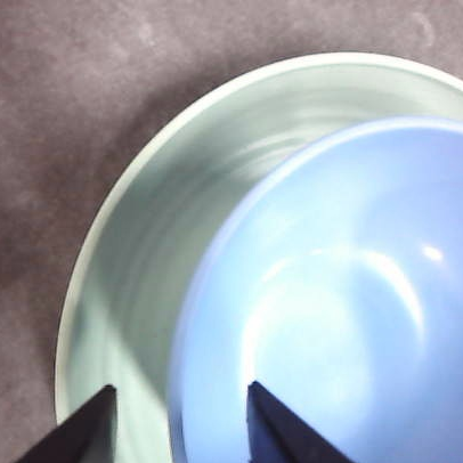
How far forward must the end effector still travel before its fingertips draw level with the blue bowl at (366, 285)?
2.6 in
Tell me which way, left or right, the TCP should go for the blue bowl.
right
